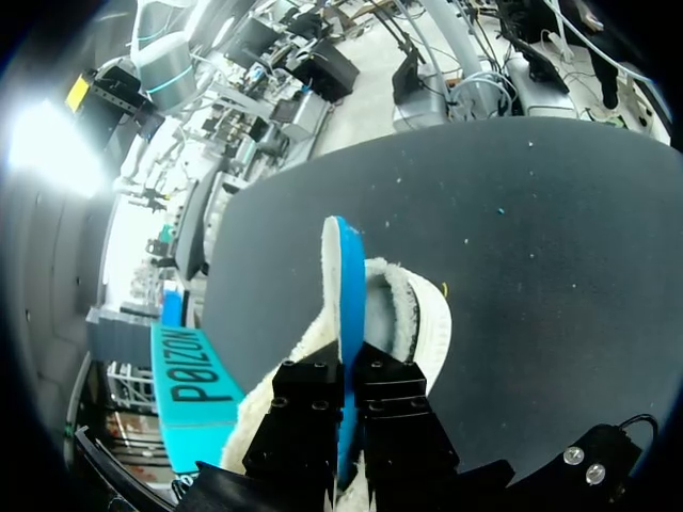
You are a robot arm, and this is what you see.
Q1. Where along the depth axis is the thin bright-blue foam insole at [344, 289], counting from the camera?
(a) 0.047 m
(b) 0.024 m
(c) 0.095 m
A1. (c) 0.095 m

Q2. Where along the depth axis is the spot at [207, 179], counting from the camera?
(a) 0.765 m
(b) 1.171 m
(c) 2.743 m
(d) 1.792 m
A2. (b) 1.171 m

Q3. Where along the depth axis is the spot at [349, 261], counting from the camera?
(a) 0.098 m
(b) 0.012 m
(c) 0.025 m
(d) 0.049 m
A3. (a) 0.098 m

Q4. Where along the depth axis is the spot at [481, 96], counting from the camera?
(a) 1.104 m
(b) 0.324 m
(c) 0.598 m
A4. (c) 0.598 m

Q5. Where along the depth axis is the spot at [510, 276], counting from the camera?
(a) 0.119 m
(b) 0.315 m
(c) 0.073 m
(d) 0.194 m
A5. (a) 0.119 m

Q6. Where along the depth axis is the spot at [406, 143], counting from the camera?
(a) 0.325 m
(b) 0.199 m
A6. (b) 0.199 m

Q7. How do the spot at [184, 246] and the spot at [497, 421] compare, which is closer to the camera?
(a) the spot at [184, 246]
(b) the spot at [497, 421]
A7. (b) the spot at [497, 421]

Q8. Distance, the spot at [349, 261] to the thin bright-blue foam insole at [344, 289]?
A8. 0.012 m

